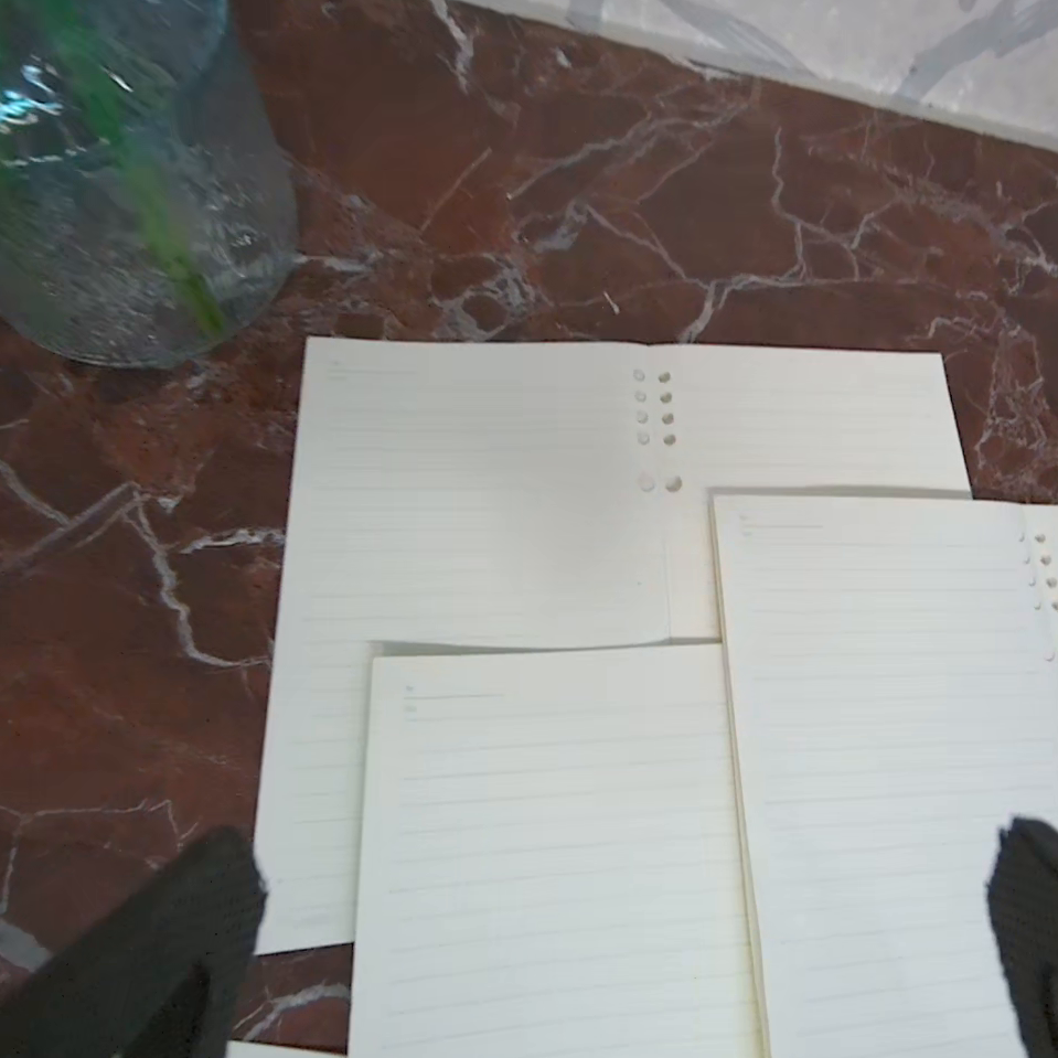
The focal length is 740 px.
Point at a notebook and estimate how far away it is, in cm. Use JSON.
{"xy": [552, 980], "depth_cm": 25.0}
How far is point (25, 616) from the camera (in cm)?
26.1
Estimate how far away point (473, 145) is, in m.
0.37
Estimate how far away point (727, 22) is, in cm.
43.2
